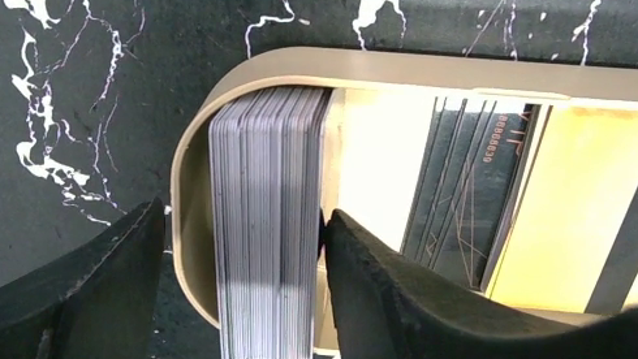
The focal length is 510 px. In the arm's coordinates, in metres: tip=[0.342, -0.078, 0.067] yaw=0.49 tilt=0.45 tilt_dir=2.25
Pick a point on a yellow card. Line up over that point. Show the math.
Yellow card: pixel (570, 212)
Where the gripper would land: (242, 215)
Error right in the image ≈ 0.114 m
Error up in the image ≈ -0.016 m
Image right, in the arm's axes = (cos(yaw), sin(yaw)) = (cos(0.49), sin(0.49)) = (0.882, 0.471)
Image up, in the arm's axes = (-sin(yaw), cos(yaw)) = (-0.471, 0.882)
Move = error right · image right + error up · image up = 0.114 · (0.882, 0.471) + (-0.016) · (-0.471, 0.882) = (0.108, 0.040) m
New position = tip + move = (0.342, -0.078) + (0.108, 0.040) = (0.450, -0.038) m
Length of the move = √(0.108² + 0.040²) = 0.115 m
Lined up before the move (within 0.02 m)? 0.115 ≥ 0.02, so no
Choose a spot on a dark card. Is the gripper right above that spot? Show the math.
Dark card: pixel (466, 186)
Where the gripper would land: (242, 215)
Error right in the image ≈ 0.078 m
Error up in the image ≈ -0.011 m (as if seen from straight overhead; perspective puts the point's pixel above the landing spot)
Image right, in the arm's axes = (cos(yaw), sin(yaw)) = (cos(0.49), sin(0.49)) = (0.882, 0.471)
Image up, in the arm's axes = (-sin(yaw), cos(yaw)) = (-0.471, 0.882)
Move = error right · image right + error up · image up = 0.078 · (0.882, 0.471) + (-0.011) · (-0.471, 0.882) = (0.074, 0.027) m
New position = tip + move = (0.342, -0.078) + (0.074, 0.027) = (0.416, -0.051) m
Length of the move = √(0.074² + 0.027²) = 0.079 m
Lined up (within 0.02 m)? 0.079 ≥ 0.02, so no
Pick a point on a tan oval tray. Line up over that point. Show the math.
Tan oval tray: pixel (190, 225)
Where the gripper would land: (242, 215)
Error right in the image ≈ -0.016 m
Error up in the image ≈ -0.007 m
Image right, in the arm's axes = (cos(yaw), sin(yaw)) = (cos(0.49), sin(0.49)) = (0.882, 0.471)
Image up, in the arm's axes = (-sin(yaw), cos(yaw)) = (-0.471, 0.882)
Move = error right · image right + error up · image up = -0.016 · (0.882, 0.471) + (-0.007) · (-0.471, 0.882) = (-0.011, -0.014) m
New position = tip + move = (0.342, -0.078) + (-0.011, -0.014) = (0.331, -0.092) m
Length of the move = √((-0.011)² + (-0.014)²) = 0.018 m
Lined up before the move (within 0.02 m)? 0.018 < 0.02, so yes
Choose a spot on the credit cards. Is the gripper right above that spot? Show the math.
Credit cards: pixel (266, 219)
Where the gripper would land: (242, 215)
Error right in the image ≈ 0.008 m
Error up in the image ≈ 0.007 m
Image right, in the arm's axes = (cos(yaw), sin(yaw)) = (cos(0.49), sin(0.49)) = (0.882, 0.471)
Image up, in the arm's axes = (-sin(yaw), cos(yaw)) = (-0.471, 0.882)
Move = error right · image right + error up · image up = 0.008 · (0.882, 0.471) + 0.007 · (-0.471, 0.882) = (0.004, 0.010) m
New position = tip + move = (0.342, -0.078) + (0.004, 0.010) = (0.346, -0.068) m
Length of the move = √(0.004² + 0.010²) = 0.011 m
Lined up (within 0.02 m)? 0.011 < 0.02, so yes
